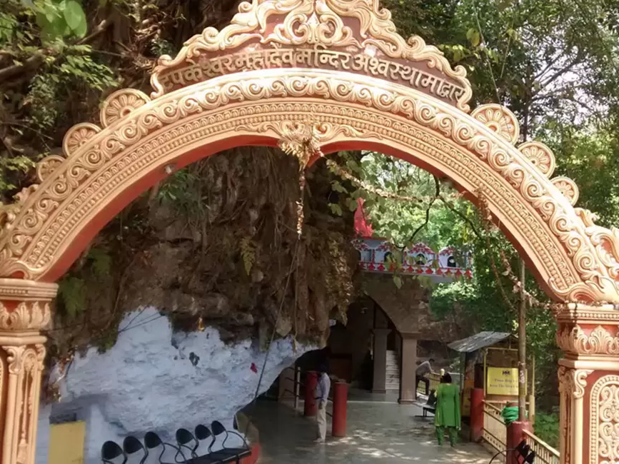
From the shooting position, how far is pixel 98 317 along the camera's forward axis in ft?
19.0

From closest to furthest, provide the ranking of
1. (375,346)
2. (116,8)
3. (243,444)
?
(116,8) → (243,444) → (375,346)

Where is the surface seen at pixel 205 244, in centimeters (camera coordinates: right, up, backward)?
(-116, -14, -679)

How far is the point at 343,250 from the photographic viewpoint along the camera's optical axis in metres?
9.11

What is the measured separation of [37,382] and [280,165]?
3.92m

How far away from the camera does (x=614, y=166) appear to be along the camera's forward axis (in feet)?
25.3

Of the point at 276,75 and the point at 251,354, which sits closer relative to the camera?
the point at 276,75

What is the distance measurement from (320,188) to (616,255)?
615 centimetres

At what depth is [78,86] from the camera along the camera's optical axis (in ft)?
15.9

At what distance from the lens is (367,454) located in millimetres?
10285

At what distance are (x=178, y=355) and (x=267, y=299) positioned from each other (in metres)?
1.60

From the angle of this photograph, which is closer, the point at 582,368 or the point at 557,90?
the point at 582,368

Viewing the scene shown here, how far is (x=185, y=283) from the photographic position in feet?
23.4

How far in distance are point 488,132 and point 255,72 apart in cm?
124

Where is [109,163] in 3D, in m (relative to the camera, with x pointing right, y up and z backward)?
(-1.02, 0.35, -3.11)

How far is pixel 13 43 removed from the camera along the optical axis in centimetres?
440

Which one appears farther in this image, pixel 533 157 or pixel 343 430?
pixel 343 430

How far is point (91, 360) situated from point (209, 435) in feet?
9.37

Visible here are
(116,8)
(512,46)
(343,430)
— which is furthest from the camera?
(343,430)

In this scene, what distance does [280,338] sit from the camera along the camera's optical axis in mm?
9400

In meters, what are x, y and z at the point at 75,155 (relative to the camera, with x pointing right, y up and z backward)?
(-1.20, 0.39, -3.13)

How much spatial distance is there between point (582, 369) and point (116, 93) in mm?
2762

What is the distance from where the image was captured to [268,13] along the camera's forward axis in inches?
125
